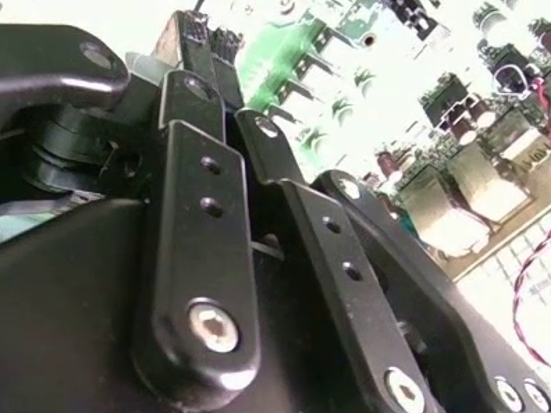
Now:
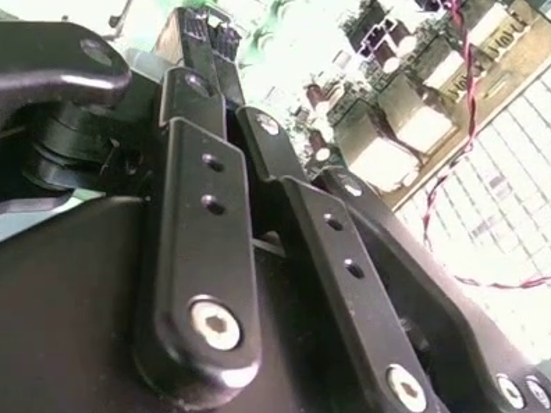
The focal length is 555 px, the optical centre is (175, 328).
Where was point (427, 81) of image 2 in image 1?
[502, 152]
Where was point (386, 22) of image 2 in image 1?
[467, 100]
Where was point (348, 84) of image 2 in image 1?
[419, 151]
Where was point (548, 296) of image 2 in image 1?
out of view
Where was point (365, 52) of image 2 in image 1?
[443, 126]
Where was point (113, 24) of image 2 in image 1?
hidden
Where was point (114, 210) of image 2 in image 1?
on the gripper
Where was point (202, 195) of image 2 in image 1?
moved
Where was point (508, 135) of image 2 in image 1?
out of view
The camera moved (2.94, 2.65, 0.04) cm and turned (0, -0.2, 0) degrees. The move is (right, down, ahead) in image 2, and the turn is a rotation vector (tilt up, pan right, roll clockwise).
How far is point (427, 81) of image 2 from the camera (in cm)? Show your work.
Match in image 1: (502, 152)
Lens distortion: too large to triangulate
Depth ~ 20.3 cm
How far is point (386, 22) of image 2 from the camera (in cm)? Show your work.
Match in image 1: (467, 100)
Lens distortion: small
Corrected for the turn = (467, 100) rotated by (0, 0.2, 0) degrees = (469, 100)
Disparity in x = 469 - 386 = 83 px
Pixels from centre = 469 - 175 = 294 px
Depth = (focal length * move right - pixels from centre * move ahead) / disparity = (555 * 2.94 - 294 * 0.04) / 83 = (1631.7 - 11.76) / 83 = 1619.94 / 83 = 19.5 cm
